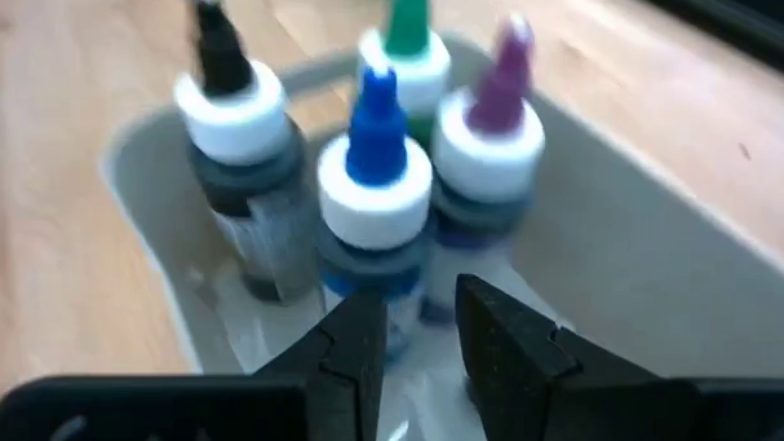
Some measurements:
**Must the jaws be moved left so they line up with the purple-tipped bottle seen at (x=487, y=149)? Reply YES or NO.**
NO.

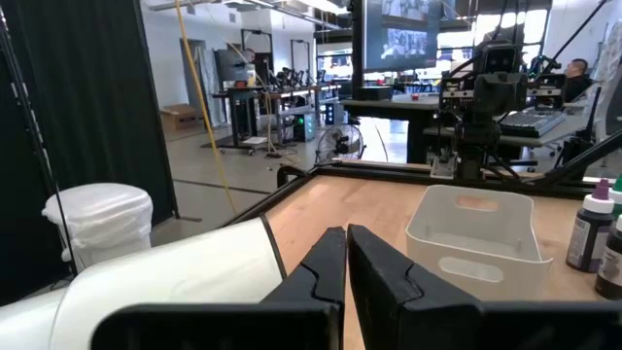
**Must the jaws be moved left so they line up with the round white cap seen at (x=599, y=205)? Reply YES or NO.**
NO.

